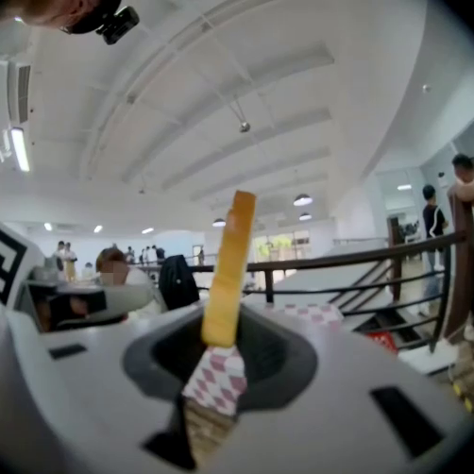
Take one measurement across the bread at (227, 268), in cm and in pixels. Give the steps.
Physical span: about 2.1 cm
Edge pixels: (215, 267), (245, 271)
Apparent span = sqrt((245 - 215)^2 + (271 - 267)^2) = 30 px
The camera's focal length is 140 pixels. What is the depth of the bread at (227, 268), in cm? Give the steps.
Distance = focal length * physical span / apparent span = 140 * 2.1 / 30 = 9.8 cm
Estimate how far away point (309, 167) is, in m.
3.570
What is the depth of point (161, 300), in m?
0.979
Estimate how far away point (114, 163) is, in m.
2.795
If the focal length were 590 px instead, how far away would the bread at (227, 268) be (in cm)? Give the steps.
Distance = focal length * physical span / apparent span = 590 * 2.1 / 30 = 41.3 cm
